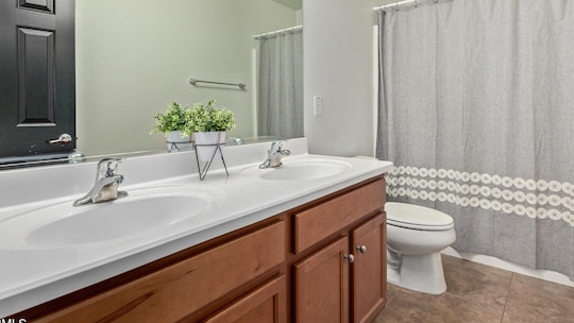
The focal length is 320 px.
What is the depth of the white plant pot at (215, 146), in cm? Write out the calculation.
Opposite edges: (193, 143), (225, 143)
True span ≈ 11.9 cm
Apparent span = 225 - 193 = 32 px
Distance from the camera = focal length × true span / apparent span = 320 × 11.9 / 32 = 119.0 cm
